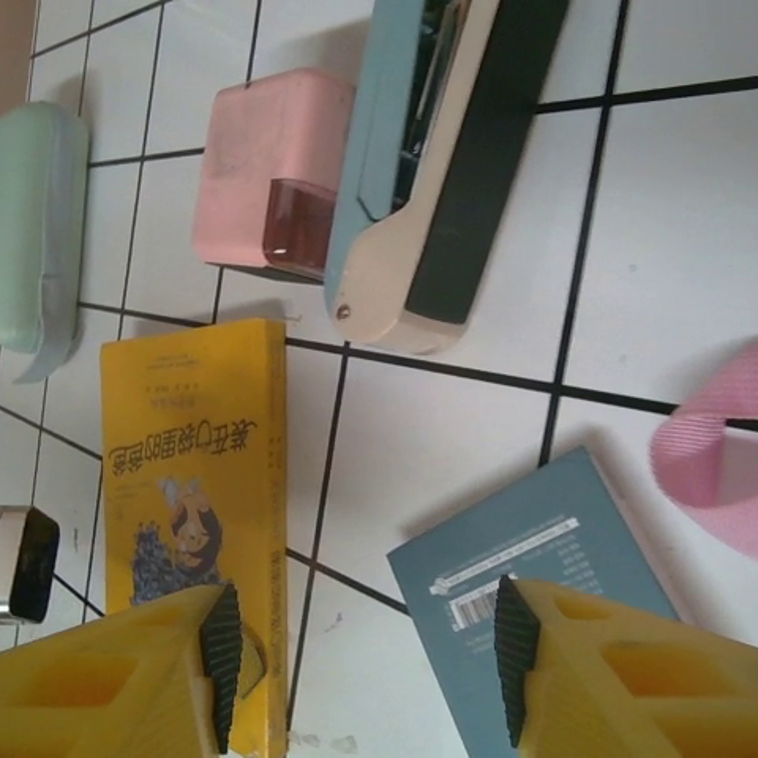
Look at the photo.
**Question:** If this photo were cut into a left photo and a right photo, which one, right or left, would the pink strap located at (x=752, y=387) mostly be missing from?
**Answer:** Left.

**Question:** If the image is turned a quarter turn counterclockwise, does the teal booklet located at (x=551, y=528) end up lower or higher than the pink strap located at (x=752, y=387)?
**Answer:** Lower.

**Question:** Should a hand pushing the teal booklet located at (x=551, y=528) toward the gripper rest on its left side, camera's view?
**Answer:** No.

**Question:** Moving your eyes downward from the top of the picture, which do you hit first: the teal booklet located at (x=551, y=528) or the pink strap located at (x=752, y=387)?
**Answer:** The pink strap.

